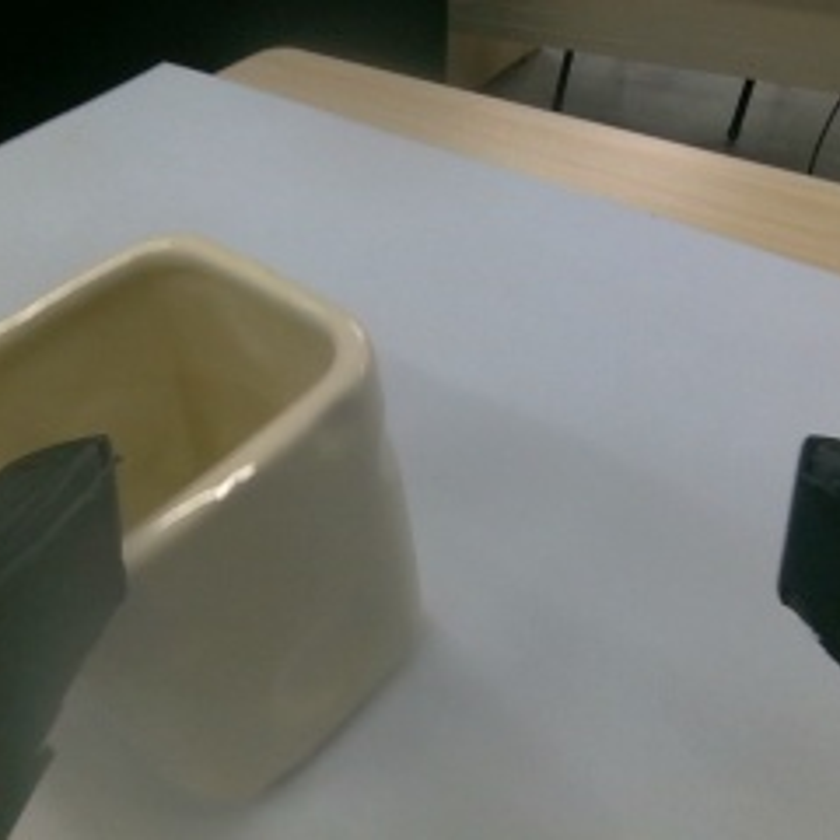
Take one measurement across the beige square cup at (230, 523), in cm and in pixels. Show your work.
Physical size ≈ 12.3 cm
Opposite edges: (46, 298), (370, 693)
Apparent size = sqrt((370 - 46)^2 + (693 - 298)^2) = 511 px
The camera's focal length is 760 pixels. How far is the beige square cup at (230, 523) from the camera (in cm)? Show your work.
Depth = focal length * physical size / apparent size = 760 * 12.3 / 511 = 18.3 cm
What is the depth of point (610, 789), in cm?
18.4
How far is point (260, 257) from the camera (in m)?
0.364
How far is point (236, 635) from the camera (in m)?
0.143
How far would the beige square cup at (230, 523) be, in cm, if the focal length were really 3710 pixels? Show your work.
Depth = focal length * physical size / apparent size = 3710 * 12.3 / 511 = 89.3 cm
